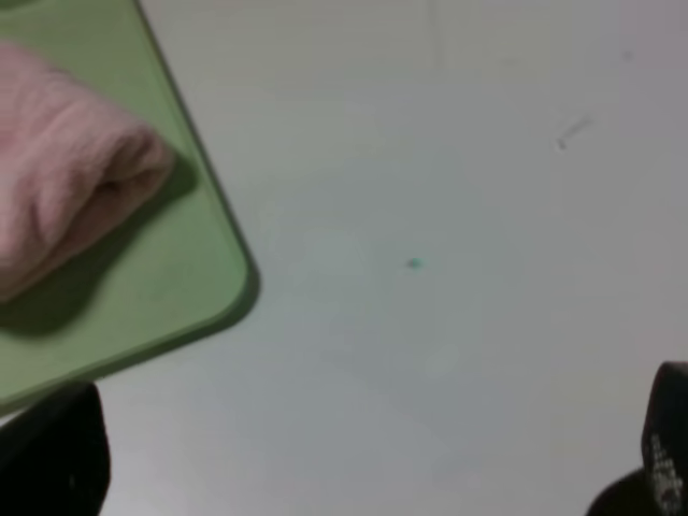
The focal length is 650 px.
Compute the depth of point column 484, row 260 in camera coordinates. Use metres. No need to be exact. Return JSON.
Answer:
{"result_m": 0.41}
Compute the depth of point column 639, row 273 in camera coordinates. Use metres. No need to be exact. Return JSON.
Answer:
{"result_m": 0.41}
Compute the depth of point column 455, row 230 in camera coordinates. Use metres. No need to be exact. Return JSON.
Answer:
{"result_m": 0.43}
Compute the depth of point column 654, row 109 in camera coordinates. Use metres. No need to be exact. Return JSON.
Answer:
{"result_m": 0.48}
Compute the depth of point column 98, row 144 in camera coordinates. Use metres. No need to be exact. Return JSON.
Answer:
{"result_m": 0.40}
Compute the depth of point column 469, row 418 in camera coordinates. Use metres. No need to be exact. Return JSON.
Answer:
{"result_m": 0.36}
